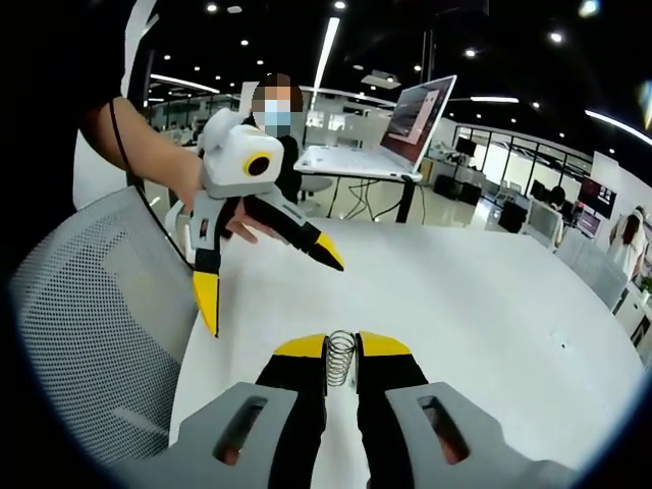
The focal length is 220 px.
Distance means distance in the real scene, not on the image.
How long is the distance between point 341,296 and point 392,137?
0.515 m

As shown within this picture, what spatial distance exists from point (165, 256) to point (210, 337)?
11.3 cm

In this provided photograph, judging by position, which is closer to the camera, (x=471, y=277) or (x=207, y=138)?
(x=207, y=138)

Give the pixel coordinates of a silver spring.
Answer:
[341,359]

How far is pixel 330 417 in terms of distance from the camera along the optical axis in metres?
0.148

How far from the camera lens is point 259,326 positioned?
0.232m

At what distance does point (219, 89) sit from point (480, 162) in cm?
725.5

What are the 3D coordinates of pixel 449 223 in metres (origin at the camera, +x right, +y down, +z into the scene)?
(1.775, -0.261, 3.007)

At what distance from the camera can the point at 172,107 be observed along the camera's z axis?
3659mm

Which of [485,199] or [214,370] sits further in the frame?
[485,199]

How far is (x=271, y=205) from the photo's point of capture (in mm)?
232

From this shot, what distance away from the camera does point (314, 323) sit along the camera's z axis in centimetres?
25.2

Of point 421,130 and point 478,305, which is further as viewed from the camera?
point 421,130

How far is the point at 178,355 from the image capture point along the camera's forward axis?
17.2 centimetres

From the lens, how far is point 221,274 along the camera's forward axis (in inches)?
11.89

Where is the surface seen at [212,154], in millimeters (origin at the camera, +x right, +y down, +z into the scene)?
(-114, -80, 165)

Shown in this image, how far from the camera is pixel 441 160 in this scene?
14.942 ft

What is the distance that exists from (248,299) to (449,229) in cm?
60.3
